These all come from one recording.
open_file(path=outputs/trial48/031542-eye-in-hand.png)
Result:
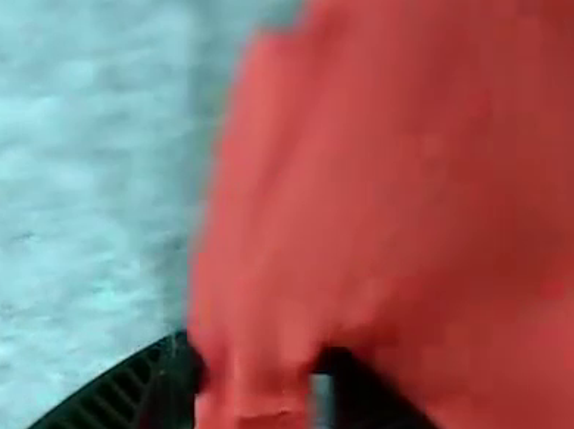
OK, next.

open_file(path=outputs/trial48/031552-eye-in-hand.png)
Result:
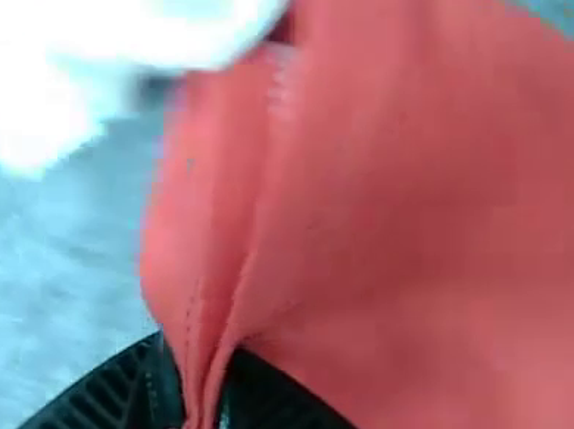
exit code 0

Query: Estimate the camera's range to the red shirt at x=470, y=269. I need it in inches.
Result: 5.2
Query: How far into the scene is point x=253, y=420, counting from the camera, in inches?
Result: 4.1
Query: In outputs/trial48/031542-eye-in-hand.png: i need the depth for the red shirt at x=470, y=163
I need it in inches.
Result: 3.9
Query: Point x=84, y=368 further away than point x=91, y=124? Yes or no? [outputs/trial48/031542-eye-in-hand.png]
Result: yes
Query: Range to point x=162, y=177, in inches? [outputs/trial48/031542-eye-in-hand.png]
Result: 3.7
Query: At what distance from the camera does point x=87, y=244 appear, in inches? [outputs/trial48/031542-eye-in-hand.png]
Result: 3.9
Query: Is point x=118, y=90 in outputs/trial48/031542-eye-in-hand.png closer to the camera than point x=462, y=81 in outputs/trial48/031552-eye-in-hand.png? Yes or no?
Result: yes
